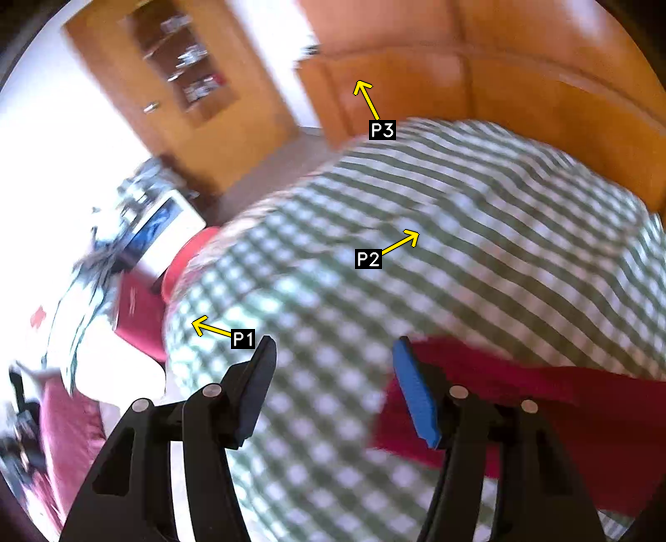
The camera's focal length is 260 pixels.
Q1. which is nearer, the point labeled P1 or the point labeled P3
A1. point labeled P1

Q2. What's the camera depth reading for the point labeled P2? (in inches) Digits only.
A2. 9.8

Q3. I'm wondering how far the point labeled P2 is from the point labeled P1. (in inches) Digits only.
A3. 10.7

